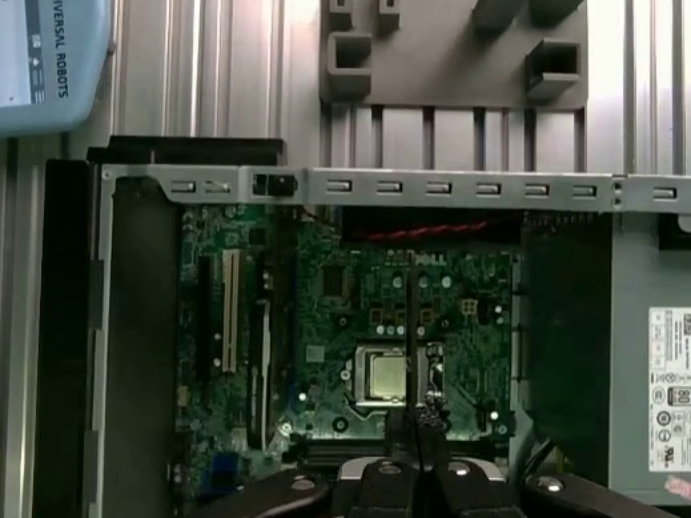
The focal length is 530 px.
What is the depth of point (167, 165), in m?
0.230
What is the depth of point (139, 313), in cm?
29.3
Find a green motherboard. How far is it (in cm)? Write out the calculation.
Location: (294, 316)
Edge pixels: (179, 359), (509, 367)
Apparent size = √((509 - 179)² + (367 - 359)²) = 330 px
True size ≈ 24.1 cm
Distance from the camera = focal length × true size / apparent size = 530 × 24.1 / 330 = 38.7 cm
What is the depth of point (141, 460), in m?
0.312
